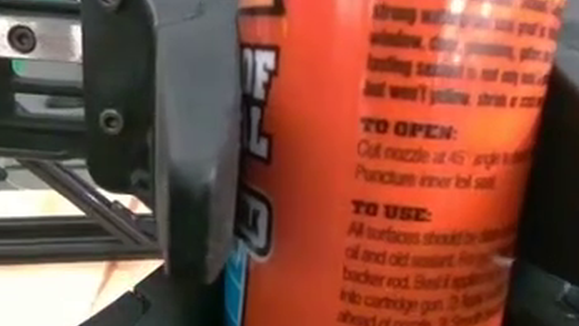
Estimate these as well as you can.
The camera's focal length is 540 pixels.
In this image, the depth of point (375, 261) is roughly 6.4 centimeters.
Seen from the camera, point (340, 82) lies at a depth of 6.2 centimeters.
Comparing point (551, 240) with point (95, 258), the object at greater depth is point (95, 258).
From the lens, point (218, 135) is about 6.1 centimeters away.
Point (513, 300) and point (340, 82) are 3.8 centimeters apart.
The Euclidean distance from point (375, 261) to point (95, 258) measures 64.2 centimeters.
The distance between the lens and point (513, 300) is 7.2 centimeters.
